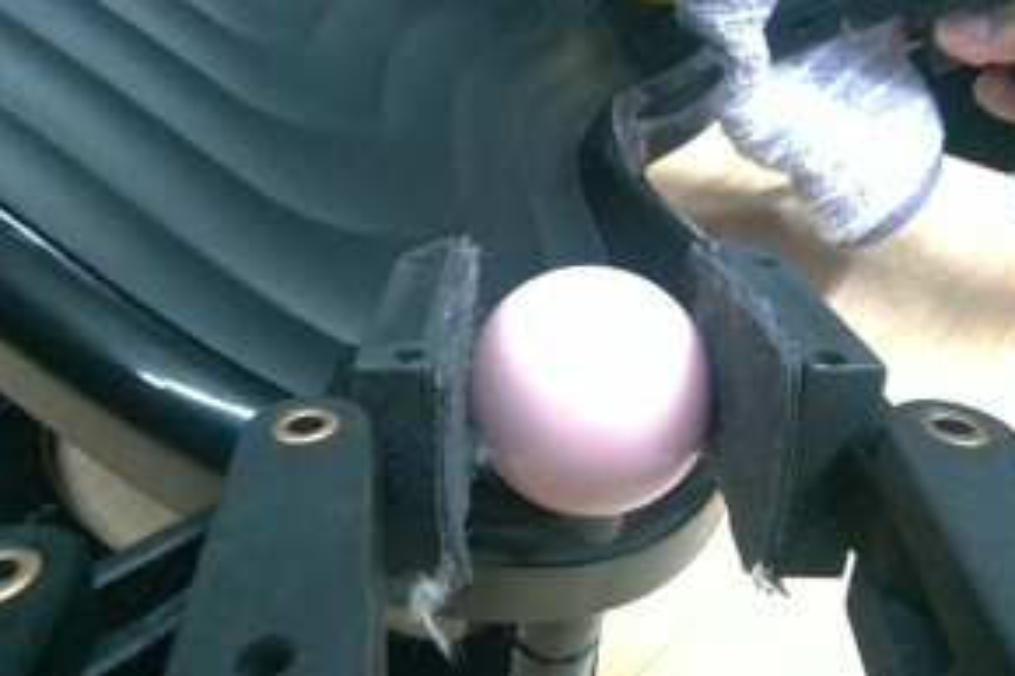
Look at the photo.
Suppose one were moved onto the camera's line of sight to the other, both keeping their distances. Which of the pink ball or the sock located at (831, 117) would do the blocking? the pink ball
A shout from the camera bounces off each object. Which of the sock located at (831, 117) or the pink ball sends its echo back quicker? the pink ball
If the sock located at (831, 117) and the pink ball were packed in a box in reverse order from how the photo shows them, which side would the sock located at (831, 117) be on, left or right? left
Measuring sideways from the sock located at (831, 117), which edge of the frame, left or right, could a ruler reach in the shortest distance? right
